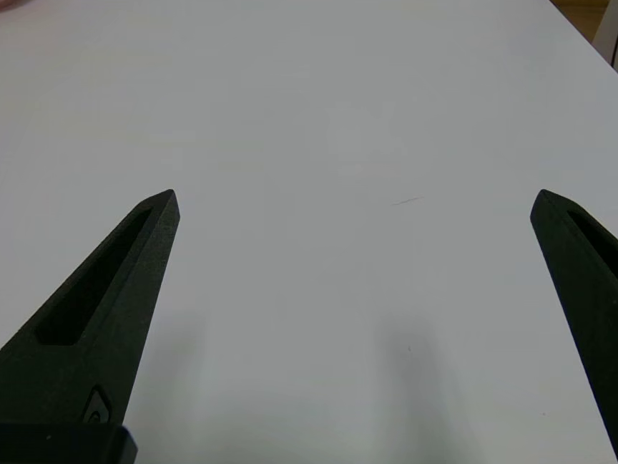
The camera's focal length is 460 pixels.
> Depth check: which is nearer the camera, point (446, 17) or point (576, 329)?
point (576, 329)
> Along the viewing direction, how far away is point (257, 421), in inches? Leave out the unit.
7.5
> For this photo, is point (496, 151) or point (14, 372) closer to the camera?
point (14, 372)
> Where along the depth axis is point (244, 76), counting from the camera, in inches? Leave out the unit.
14.9
